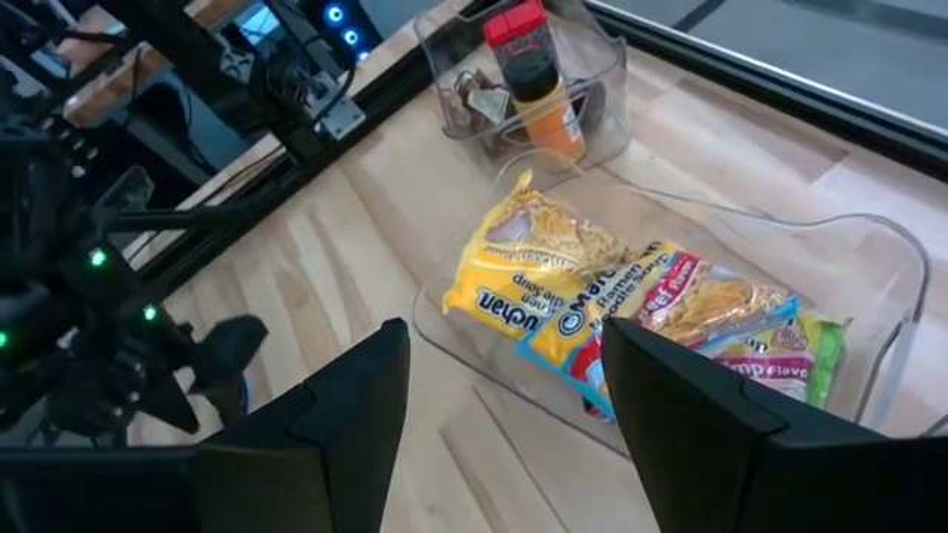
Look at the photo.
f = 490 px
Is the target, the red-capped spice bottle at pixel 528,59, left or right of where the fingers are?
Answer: Right, as far as I can tell.
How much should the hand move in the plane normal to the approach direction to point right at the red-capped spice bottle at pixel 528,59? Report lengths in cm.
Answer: You'd move 3.8 cm right and 7.4 cm up.
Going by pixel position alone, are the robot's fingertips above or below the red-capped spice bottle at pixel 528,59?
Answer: The robot's fingertips appear below the red-capped spice bottle at pixel 528,59 in the 2D image.
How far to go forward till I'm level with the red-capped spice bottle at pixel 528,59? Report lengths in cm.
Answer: That'd be 35.8 cm.
